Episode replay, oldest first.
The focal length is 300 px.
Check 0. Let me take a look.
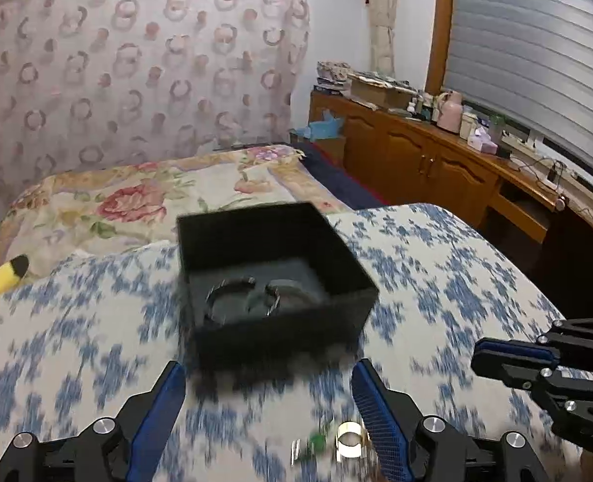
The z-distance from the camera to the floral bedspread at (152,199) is 0.97 m.
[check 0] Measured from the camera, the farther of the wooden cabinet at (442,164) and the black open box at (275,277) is the wooden cabinet.
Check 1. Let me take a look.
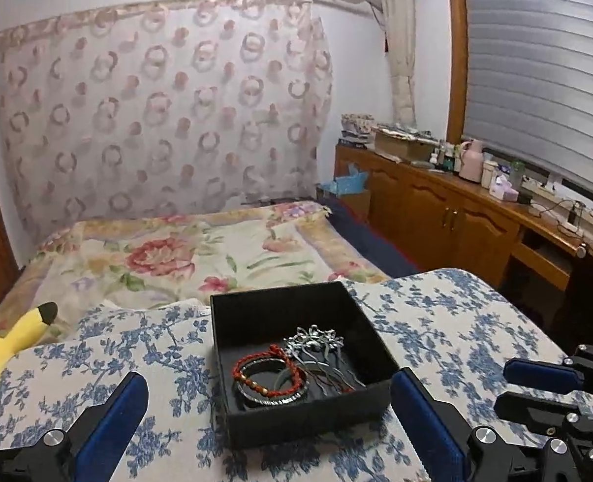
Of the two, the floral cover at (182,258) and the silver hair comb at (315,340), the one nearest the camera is the silver hair comb.
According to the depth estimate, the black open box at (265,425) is 0.17 m from the camera.
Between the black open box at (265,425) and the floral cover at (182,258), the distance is 0.91 m.
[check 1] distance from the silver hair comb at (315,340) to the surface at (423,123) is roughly 2.12 m
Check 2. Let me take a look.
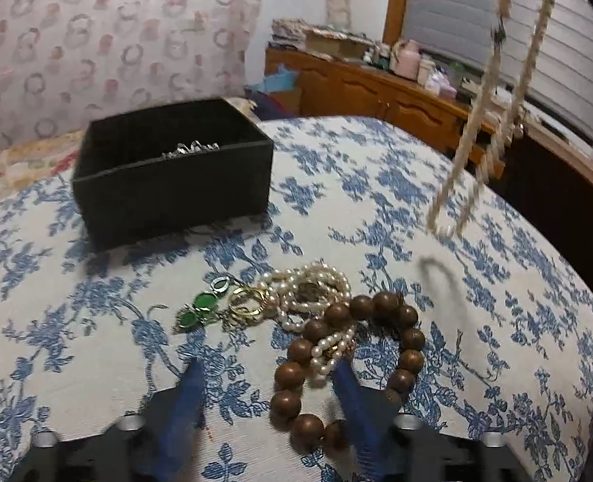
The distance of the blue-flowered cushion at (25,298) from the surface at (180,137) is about 0.20 m.
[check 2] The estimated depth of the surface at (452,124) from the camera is 1.14 m.
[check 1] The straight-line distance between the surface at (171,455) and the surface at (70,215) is 2.05 m.
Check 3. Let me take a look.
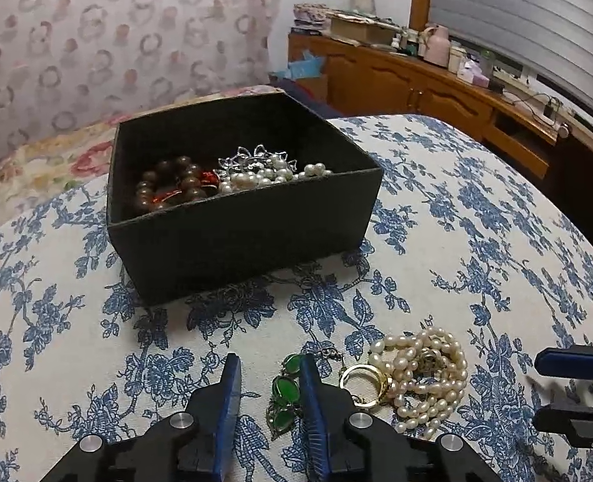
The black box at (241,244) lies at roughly 0.14 m from the camera.
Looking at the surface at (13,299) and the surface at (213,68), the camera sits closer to the surface at (13,299).
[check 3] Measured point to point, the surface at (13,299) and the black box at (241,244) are 0.16 m apart.
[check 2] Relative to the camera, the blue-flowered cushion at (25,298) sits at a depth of 0.13 m.
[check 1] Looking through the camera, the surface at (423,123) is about 1.94 m away.
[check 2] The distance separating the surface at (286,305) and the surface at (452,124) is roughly 1.32 m.
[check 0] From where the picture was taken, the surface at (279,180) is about 1.16 m away.
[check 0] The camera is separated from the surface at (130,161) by 1.76 m.
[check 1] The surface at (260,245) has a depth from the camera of 1.13 m.
